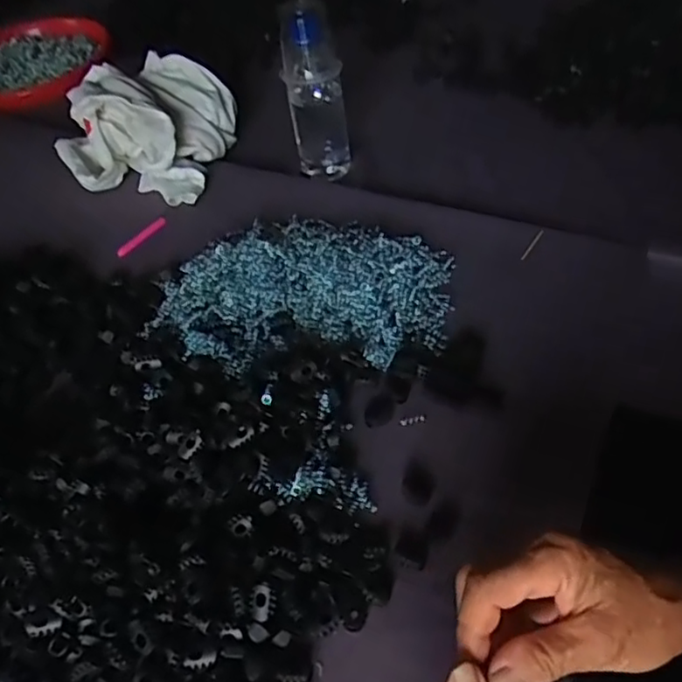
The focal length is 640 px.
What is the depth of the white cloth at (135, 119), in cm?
74.0
